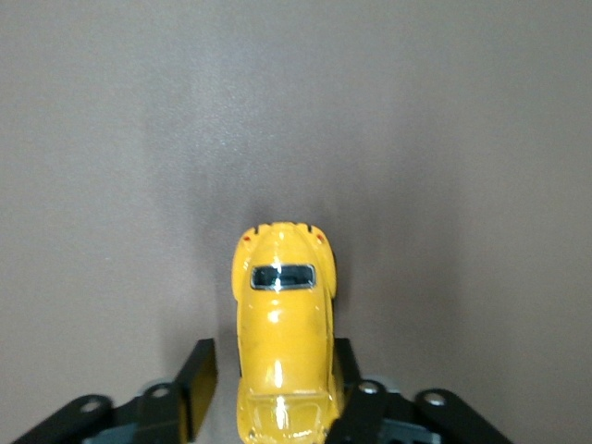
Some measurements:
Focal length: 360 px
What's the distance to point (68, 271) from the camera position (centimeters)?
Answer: roughly 17.3 centimeters
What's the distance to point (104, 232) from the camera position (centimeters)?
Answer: roughly 17.3 centimeters
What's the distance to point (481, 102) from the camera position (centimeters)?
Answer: roughly 17.5 centimeters
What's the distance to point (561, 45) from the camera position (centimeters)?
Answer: roughly 17.4 centimeters
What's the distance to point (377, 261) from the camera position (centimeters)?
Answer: roughly 17.9 centimeters
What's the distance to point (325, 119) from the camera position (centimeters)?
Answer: roughly 17.3 centimeters
